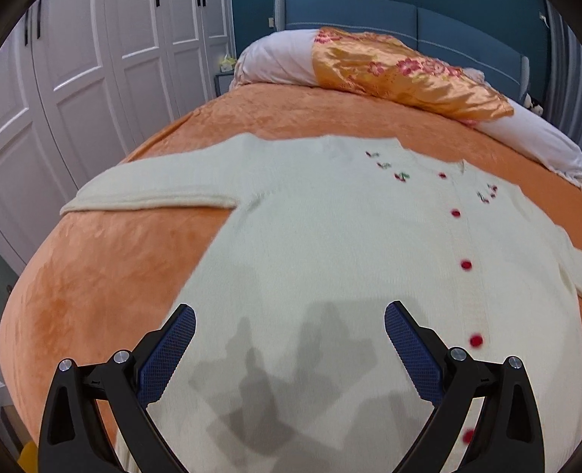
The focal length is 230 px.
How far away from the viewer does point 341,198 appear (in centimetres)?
25.9

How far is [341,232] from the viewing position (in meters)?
0.222

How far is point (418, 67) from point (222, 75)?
4.522 ft

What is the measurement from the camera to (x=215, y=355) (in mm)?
143

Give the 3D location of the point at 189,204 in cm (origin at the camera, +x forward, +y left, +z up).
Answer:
(25.9, 12.0, 3.9)

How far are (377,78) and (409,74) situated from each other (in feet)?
0.369

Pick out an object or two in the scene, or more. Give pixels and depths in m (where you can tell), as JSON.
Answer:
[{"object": "orange bedspread", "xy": [100, 289], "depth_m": 0.181}, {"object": "blue headboard", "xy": [366, 19]}, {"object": "cream knit cardigan", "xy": [328, 232], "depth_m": 0.222}, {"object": "orange floral quilt", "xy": [404, 73], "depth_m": 0.565}]

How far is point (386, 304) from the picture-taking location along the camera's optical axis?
169mm

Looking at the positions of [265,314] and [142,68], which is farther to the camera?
[142,68]

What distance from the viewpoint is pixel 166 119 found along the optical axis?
110.3cm

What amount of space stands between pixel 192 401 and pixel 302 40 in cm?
96.7

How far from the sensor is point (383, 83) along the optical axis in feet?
2.056

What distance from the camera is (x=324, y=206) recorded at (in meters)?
0.249

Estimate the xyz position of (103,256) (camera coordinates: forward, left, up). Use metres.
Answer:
(0.211, 0.220, -0.023)

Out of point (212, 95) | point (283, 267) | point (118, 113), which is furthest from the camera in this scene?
point (212, 95)

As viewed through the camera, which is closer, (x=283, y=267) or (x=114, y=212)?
(x=283, y=267)

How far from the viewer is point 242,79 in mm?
794

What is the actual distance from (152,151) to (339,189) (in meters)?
0.367
